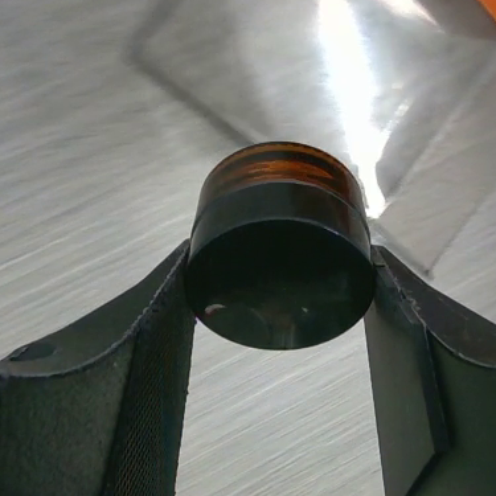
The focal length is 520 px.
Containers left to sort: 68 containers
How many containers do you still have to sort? I still have 68 containers to sort.
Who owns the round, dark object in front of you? I can't tell who owns it from the photo.
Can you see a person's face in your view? No, there is no face in view.
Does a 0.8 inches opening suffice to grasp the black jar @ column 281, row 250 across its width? no
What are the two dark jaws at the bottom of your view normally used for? Gripping and holding objects
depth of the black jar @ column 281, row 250 4.9 inches
